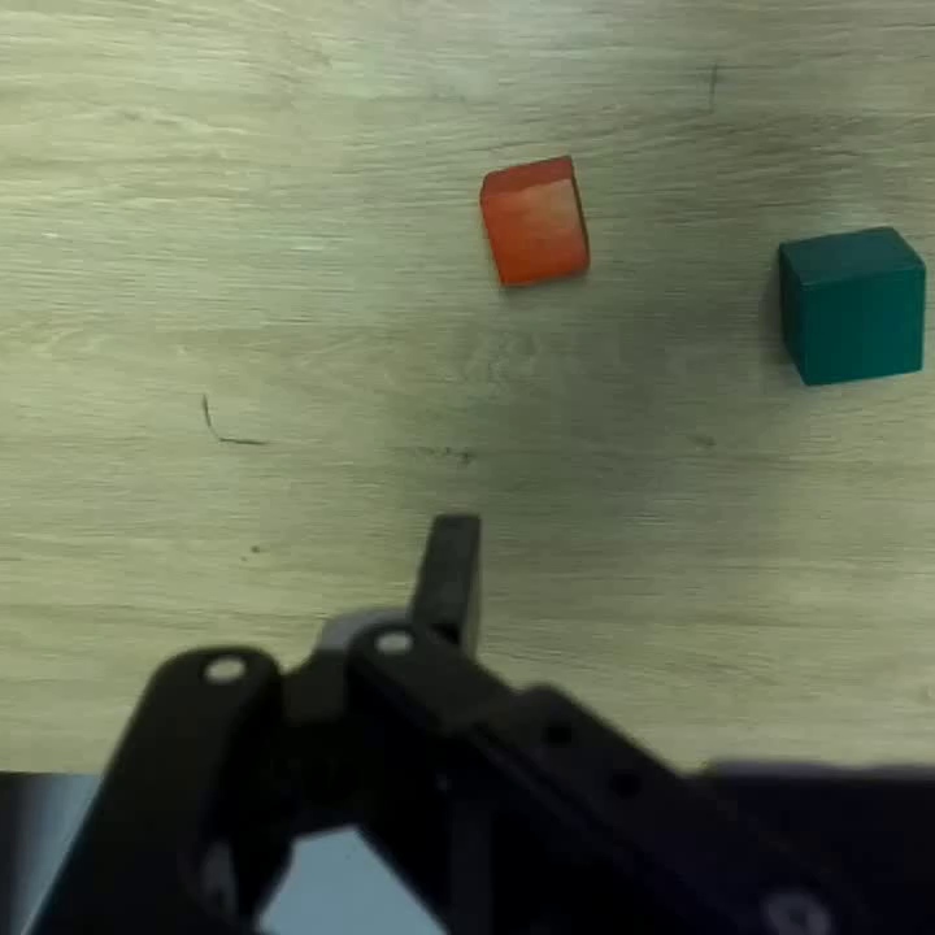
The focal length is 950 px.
Distance (the orange cube at <536, 225>, the green cube at <855, 311>) - 13.6 cm
the orange cube at <536, 225> span across - 4.2 cm
the green cube at <855, 311> camera range - 38.9 cm
